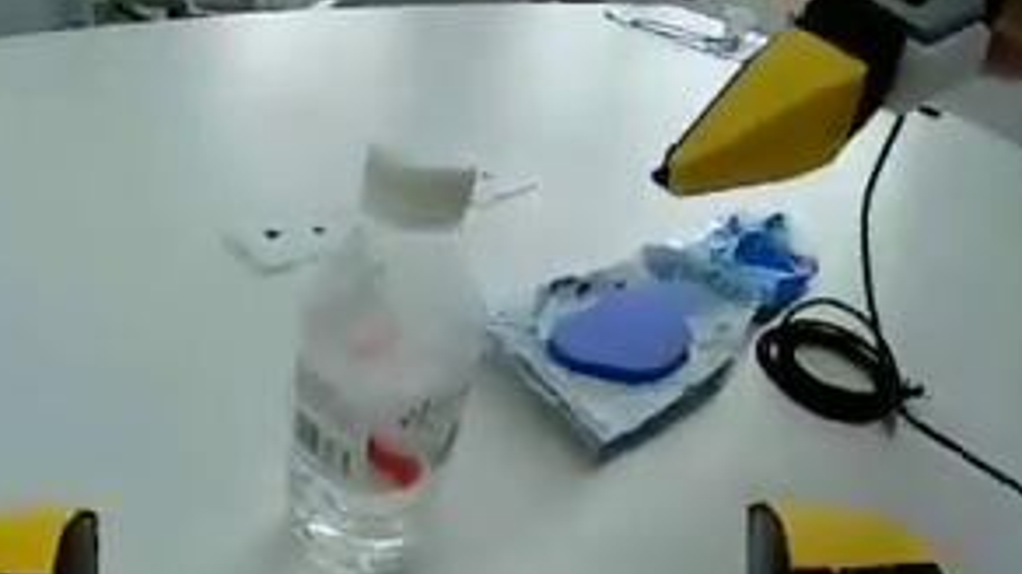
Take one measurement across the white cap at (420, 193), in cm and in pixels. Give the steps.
True span ≈ 3.0 cm
Edges: (365, 180), (467, 205)
Apparent span = sqrt((467 - 365)^2 + (205 - 180)^2) = 105 px
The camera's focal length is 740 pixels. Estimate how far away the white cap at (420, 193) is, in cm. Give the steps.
Distance = focal length * true span / apparent span = 740 * 3.0 / 105 = 21.1 cm
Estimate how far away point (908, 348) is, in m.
0.49
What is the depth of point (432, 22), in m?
1.23
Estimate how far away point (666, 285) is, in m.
0.50
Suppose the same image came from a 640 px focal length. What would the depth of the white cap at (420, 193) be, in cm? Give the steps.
Distance = focal length * true span / apparent span = 640 * 3.0 / 105 = 18.3 cm
